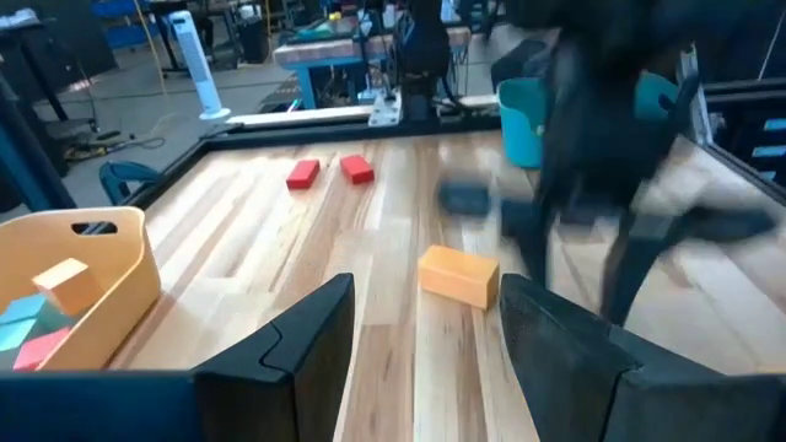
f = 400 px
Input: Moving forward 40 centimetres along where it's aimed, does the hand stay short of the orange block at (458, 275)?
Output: No
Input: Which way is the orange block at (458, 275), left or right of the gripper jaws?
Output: right
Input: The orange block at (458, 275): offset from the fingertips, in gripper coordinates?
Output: 3.8 centimetres to the right, then 8.8 centimetres down, then 18.2 centimetres forward
